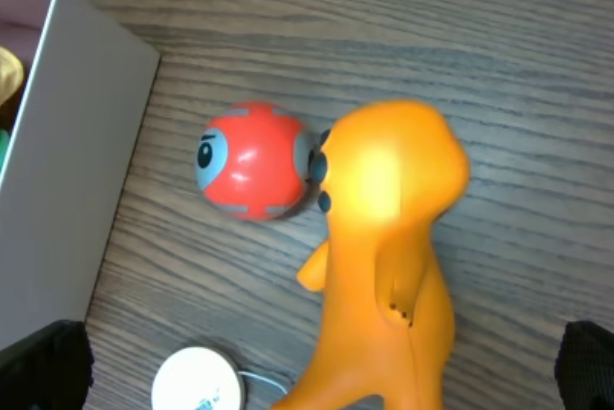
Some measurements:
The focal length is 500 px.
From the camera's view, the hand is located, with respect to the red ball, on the right.
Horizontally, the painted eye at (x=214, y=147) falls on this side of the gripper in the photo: left
